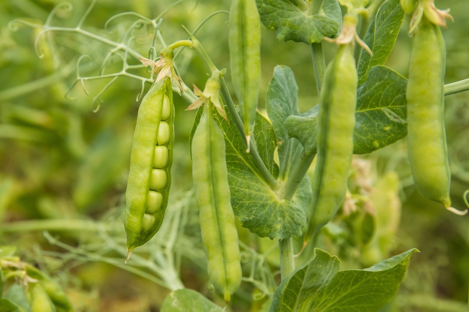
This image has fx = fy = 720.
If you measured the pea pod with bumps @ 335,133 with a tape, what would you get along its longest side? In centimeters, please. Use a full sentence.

Along its longest axis, the pea pod with bumps @ 335,133 measures 7.8 centimeters.

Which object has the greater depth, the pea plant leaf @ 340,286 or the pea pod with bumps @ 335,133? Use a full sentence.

Out of the pea plant leaf @ 340,286 and the pea pod with bumps @ 335,133, the one further from the camera is the pea plant leaf.

